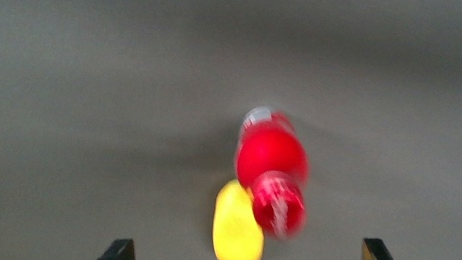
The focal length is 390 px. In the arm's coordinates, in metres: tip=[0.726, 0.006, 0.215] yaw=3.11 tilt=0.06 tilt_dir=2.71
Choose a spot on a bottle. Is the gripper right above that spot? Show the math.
Bottle: pixel (270, 157)
Where the gripper would land: (245, 178)
Gap right in the image ≈ 0.016 m
Gap up in the image ≈ 0.013 m
Image right, in the arm's axes = (cos(yaw), sin(yaw)) = (cos(3.11), sin(3.11)) = (-1.000, 0.032)
Image up, in the arm's axes = (-sin(yaw), cos(yaw)) = (-0.032, -1.000)
Move = gap right · image right + gap up · image up = 0.016 · (-1.000, 0.032) + 0.013 · (-0.032, -1.000) = (-0.016, -0.012) m
Target = tip + move = (0.726, 0.006) + (-0.016, -0.012) = (0.710, -0.006) m
Distance to move = √((-0.016)² + (-0.012)²) = 0.02000 m
Lined up (within 0.02 m)? 0.02000 ≥ 0.02, so no
